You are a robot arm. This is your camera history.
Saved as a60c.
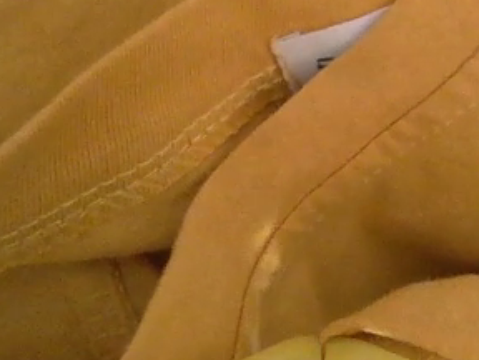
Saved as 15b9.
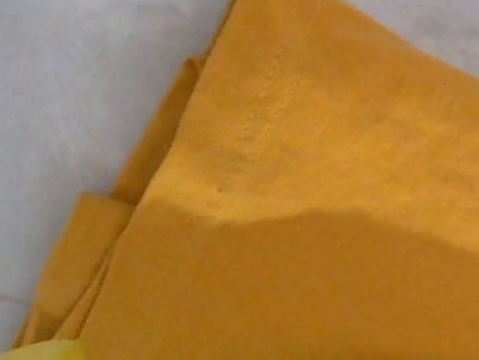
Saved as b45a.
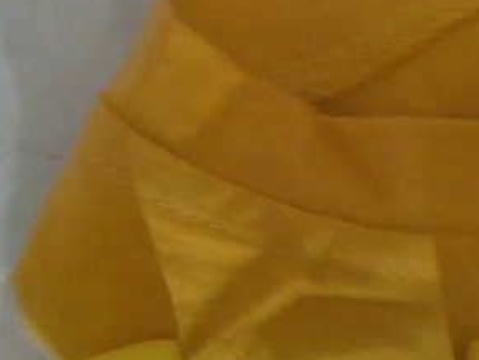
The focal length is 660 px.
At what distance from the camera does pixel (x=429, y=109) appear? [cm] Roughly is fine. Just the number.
10
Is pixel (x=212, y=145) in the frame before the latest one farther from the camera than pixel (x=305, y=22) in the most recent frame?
Yes.
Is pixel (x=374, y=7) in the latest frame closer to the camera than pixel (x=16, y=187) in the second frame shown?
Yes.
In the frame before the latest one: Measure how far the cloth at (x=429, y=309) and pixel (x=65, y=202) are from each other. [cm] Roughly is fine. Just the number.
11
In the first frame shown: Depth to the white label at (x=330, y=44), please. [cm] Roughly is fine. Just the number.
10
